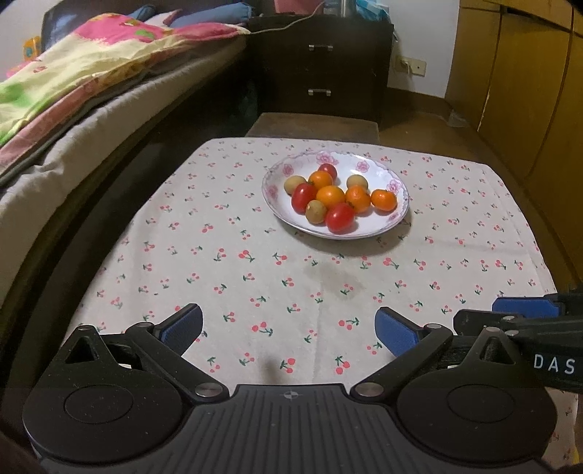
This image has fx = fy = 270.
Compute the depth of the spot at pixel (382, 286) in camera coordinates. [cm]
The spot at pixel (382, 286) sits about 27.0cm away.
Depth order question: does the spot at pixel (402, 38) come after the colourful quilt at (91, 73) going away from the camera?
Yes
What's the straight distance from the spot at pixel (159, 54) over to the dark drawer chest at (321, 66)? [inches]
They're about 28.2in apart.
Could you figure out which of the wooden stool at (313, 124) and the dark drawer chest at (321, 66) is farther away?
The more distant is the dark drawer chest.
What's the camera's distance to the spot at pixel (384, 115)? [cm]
121.7cm from the camera.
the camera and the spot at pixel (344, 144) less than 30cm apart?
No
